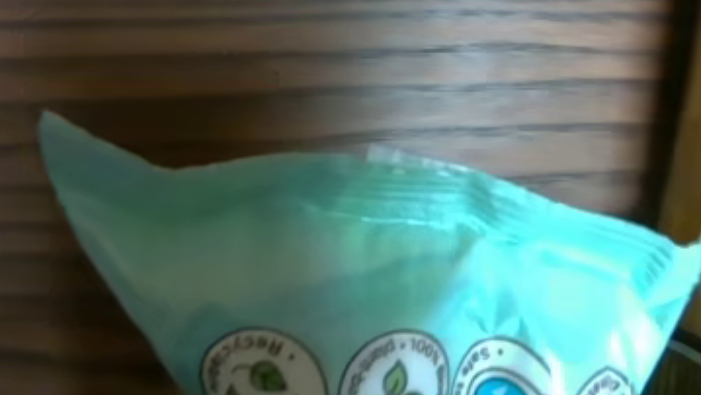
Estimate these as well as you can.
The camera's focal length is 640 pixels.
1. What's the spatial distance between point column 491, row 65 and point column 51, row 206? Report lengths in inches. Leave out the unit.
2.7
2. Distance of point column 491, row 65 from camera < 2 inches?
No
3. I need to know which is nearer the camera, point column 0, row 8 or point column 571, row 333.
point column 571, row 333
